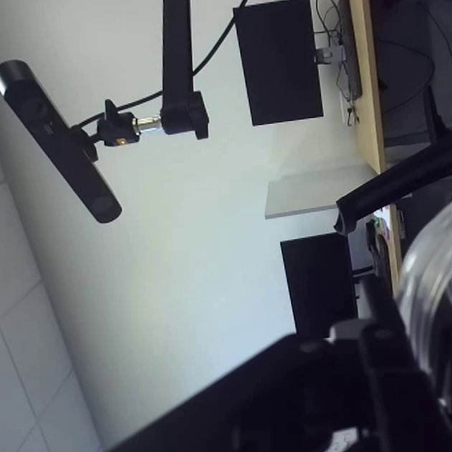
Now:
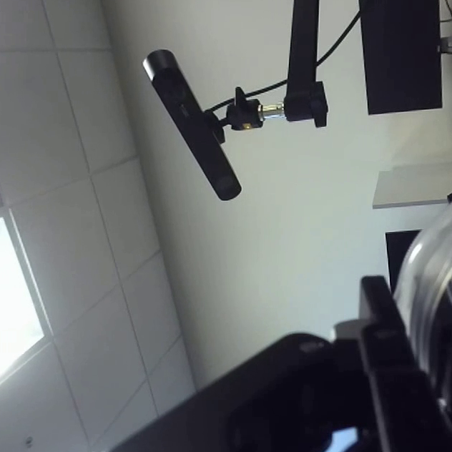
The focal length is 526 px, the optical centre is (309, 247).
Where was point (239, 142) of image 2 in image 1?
[114, 159]
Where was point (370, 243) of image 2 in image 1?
[267, 254]
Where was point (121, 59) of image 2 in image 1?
out of view
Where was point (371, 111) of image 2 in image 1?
[255, 122]
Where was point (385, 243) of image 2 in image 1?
[281, 252]
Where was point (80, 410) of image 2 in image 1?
out of view
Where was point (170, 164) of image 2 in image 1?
[44, 188]
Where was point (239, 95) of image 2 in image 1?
[109, 108]
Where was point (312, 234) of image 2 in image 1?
[206, 249]
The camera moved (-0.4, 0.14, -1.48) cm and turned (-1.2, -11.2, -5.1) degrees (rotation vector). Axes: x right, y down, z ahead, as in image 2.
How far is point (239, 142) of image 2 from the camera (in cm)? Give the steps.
Match in image 1: (114, 159)
Lens distortion: small
Without the rotation = (114, 159) rotated by (1.2, 11.2, 5.1) degrees = (232, 140)
Disparity in x = 232 − 239 = -7 px, too small to triangulate
Depth by eye ≈ 309.7 cm
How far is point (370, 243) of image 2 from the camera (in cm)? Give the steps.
Match in image 1: (267, 254)
Lens distortion: small
Without the rotation = (267, 254) rotated by (1.2, 11.2, 5.1) degrees = (370, 244)
Disparity in y = 244 − 243 = 1 px, too small to triangulate
Depth by eye ≈ 313.9 cm
